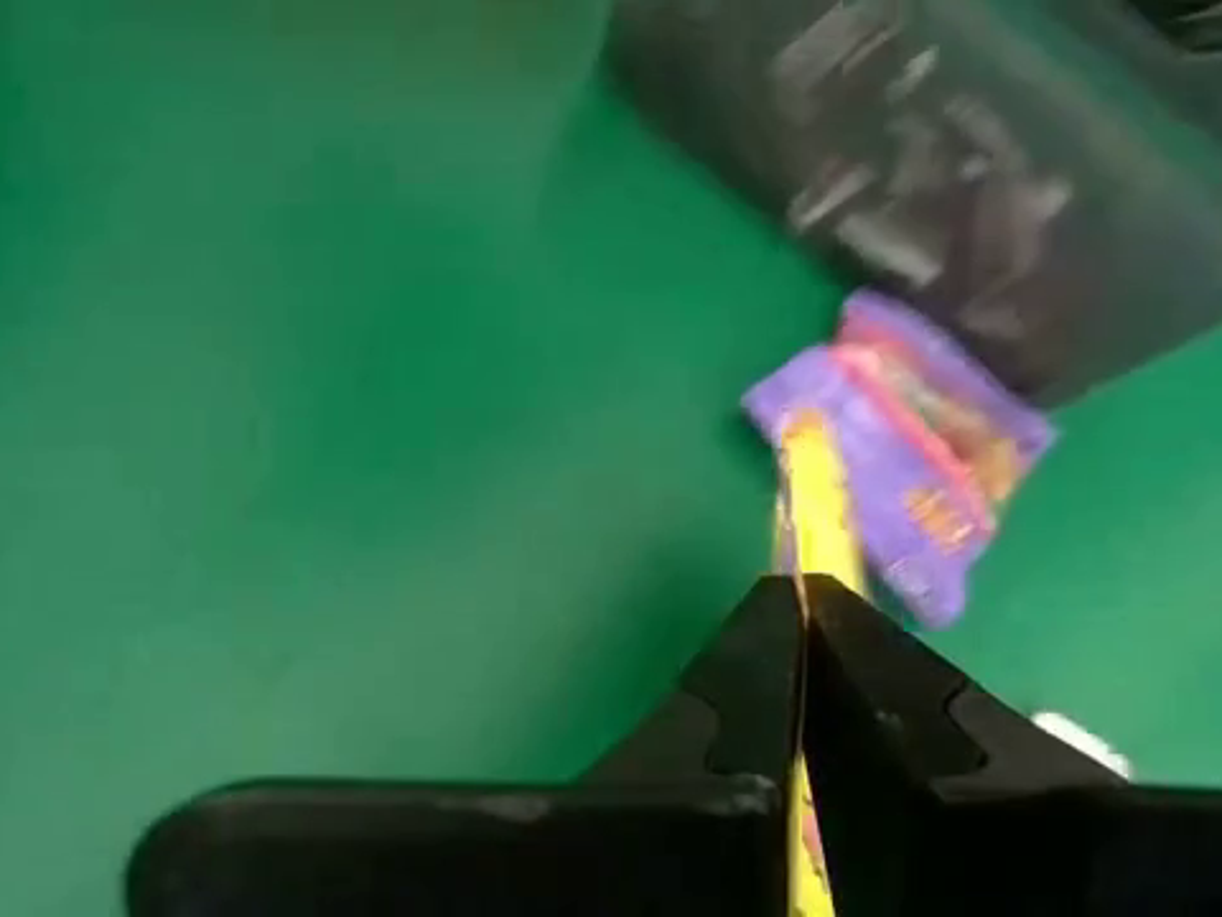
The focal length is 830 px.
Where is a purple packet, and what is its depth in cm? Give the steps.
Pixel: (925, 536)
Edge pixels: (784, 367), (966, 577)
Size in pixels = √((966 − 784)² + (577 − 367)²) = 278 px
Actual size ≈ 6.7 cm
Distance = focal length × actual size / size in pixels = 830 × 6.7 / 278 = 20.0 cm
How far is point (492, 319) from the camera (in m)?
0.193
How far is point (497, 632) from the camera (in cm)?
16.1
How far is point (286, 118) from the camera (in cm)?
19.6
